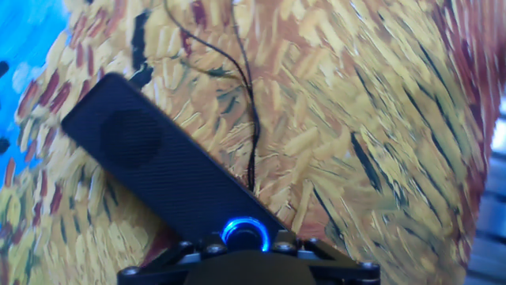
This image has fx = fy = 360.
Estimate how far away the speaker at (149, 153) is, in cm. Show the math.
Actual span ≈ 14.7 cm
Edges: (85, 96), (237, 233)
Span in pixels = √((237 − 85)² + (233 − 96)²) = 205 px
Distance from the camera = focal length × actual span / span in pixels = 360 × 14.7 / 205 = 25.8 cm
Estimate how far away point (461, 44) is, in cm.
36.0
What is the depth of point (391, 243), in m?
0.346
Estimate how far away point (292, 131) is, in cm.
33.4
